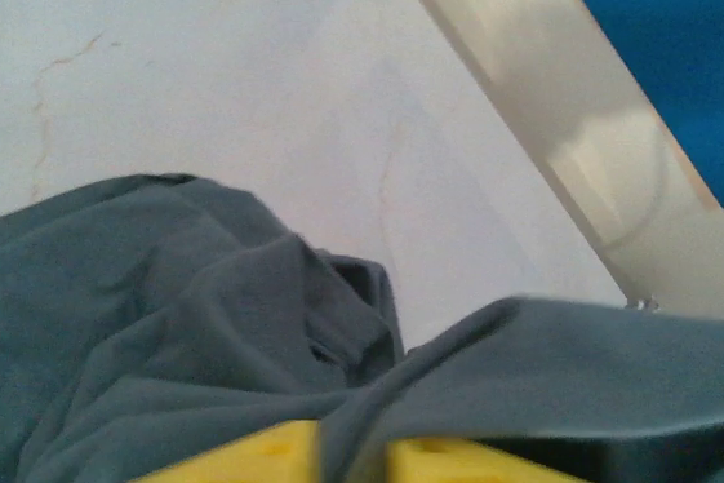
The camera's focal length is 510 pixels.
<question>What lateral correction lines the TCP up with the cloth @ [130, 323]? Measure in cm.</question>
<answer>My estimate is 11.5 centimeters left.</answer>
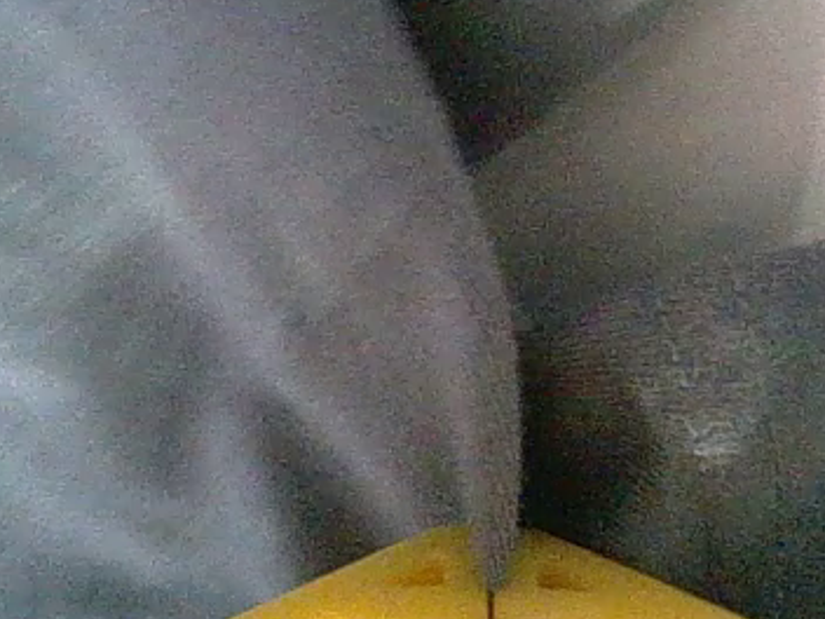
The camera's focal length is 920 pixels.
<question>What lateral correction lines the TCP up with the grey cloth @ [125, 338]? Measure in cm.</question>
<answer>My estimate is 4.3 centimeters left.</answer>
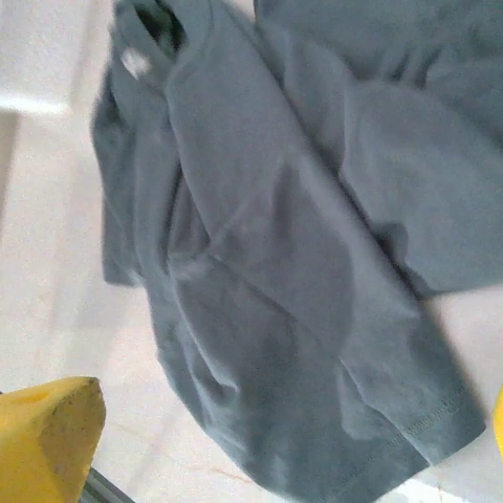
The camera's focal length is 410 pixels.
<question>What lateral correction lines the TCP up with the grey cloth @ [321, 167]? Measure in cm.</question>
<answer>My estimate is 1.5 centimeters right.</answer>
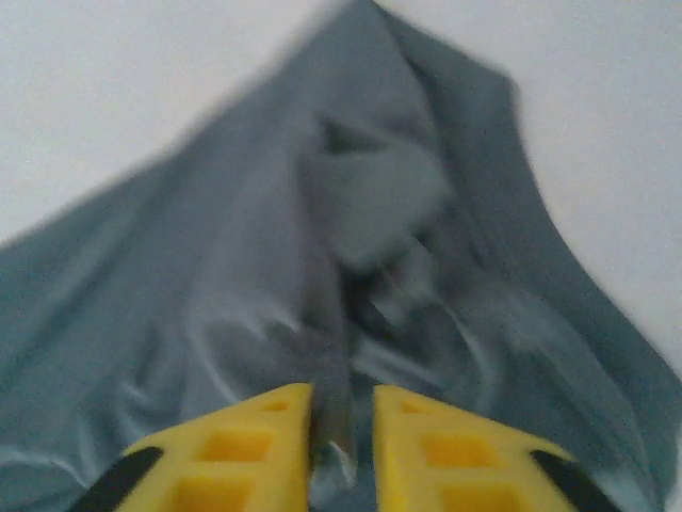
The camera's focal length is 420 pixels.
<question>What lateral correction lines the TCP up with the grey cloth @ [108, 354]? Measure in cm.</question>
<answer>My estimate is 11.8 centimeters left.</answer>
